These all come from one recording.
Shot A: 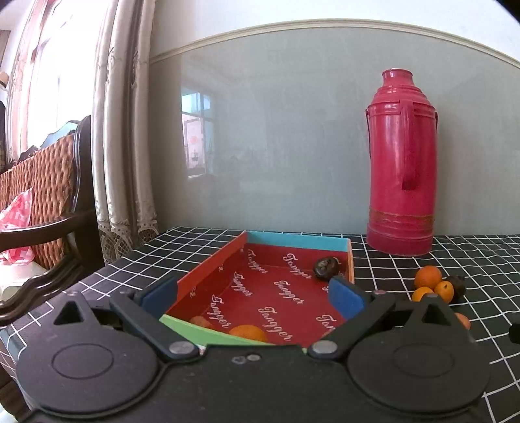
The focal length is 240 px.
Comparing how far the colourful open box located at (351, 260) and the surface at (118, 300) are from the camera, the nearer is the surface at (118, 300).
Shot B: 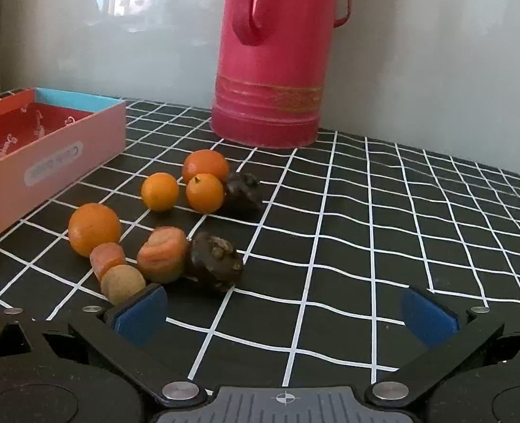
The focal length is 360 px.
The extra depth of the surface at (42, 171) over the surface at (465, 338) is 19.9 cm.
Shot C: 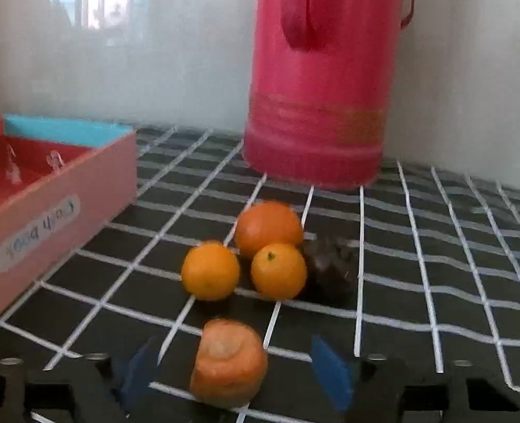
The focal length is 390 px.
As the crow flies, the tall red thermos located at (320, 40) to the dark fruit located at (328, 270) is 20.3 cm.
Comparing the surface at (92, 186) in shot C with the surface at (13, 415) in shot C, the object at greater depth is the surface at (92, 186) in shot C.
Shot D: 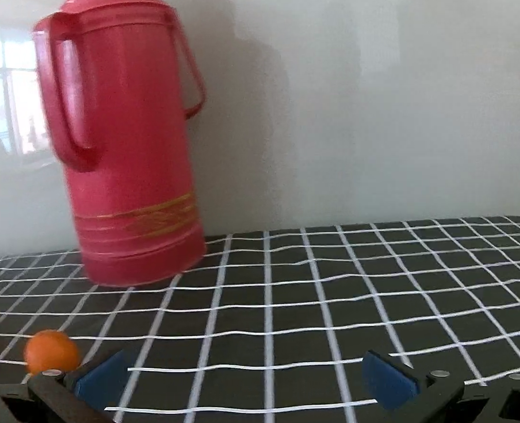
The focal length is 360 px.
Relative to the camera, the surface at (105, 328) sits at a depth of 27.5 cm.
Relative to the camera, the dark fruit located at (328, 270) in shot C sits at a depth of 20.9 cm.
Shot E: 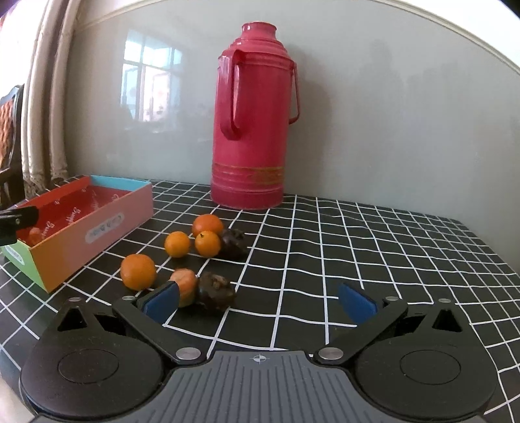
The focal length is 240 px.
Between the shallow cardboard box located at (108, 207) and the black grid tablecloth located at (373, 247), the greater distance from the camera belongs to the black grid tablecloth.
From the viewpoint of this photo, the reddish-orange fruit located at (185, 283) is 20.5 cm away.
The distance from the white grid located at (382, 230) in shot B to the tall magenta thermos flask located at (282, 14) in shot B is 26.0 cm.
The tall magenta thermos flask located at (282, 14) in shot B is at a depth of 36.0 cm.
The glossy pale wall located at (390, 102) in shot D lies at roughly 44.7 cm from the camera.
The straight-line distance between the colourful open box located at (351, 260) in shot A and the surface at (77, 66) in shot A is 145.4 cm.
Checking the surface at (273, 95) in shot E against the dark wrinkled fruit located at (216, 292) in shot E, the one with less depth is the dark wrinkled fruit located at (216, 292) in shot E.
